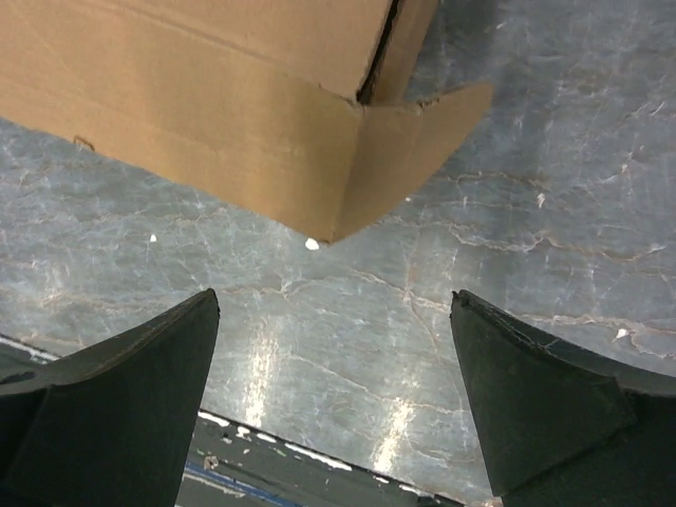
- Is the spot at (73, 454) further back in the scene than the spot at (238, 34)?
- No
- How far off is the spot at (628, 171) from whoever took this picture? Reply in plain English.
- That's 17cm.
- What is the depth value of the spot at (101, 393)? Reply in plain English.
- That's 8cm.
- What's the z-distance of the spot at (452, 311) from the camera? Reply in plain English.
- Estimated at 15cm.
